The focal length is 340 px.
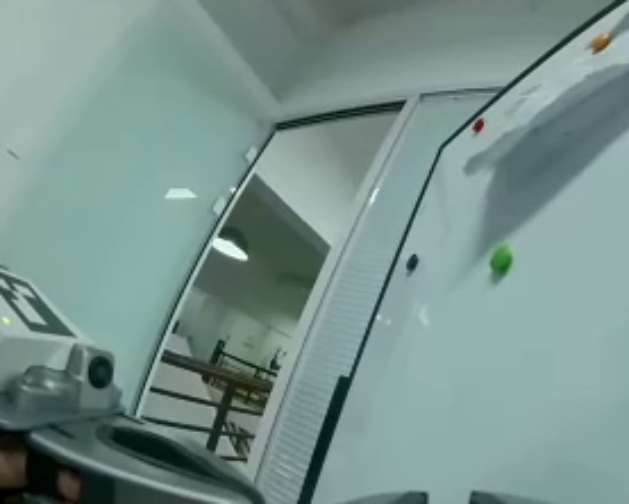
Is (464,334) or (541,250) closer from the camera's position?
(541,250)

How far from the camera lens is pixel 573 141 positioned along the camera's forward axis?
10.20 inches

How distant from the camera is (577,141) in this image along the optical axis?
0.25 metres

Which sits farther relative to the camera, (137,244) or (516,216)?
(137,244)

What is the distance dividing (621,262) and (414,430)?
10.19 inches

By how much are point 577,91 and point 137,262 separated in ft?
6.00

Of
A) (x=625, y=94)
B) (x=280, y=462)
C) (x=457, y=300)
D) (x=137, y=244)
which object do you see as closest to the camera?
(x=625, y=94)

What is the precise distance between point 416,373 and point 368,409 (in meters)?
0.13

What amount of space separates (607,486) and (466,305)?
0.23 metres

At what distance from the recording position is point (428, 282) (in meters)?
0.44

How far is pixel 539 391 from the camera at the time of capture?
0.18 metres

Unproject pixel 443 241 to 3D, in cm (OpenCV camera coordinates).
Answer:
(17.2, -1.8, 44.7)

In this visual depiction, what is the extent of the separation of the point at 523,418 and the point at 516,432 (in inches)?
0.44

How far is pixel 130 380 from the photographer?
1.58m

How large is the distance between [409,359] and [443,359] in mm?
81

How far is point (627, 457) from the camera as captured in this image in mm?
99

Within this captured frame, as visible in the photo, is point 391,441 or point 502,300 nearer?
point 502,300

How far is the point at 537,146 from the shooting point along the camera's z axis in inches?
12.52

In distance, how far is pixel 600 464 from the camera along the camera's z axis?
112 mm

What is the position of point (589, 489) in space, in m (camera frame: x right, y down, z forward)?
(0.136, 0.124, 0.111)

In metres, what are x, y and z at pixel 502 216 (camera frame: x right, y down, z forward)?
(0.193, -0.044, 0.326)

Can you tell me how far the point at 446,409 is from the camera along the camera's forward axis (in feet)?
0.91

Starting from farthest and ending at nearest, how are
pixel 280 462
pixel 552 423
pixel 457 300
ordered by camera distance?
pixel 280 462 > pixel 457 300 > pixel 552 423
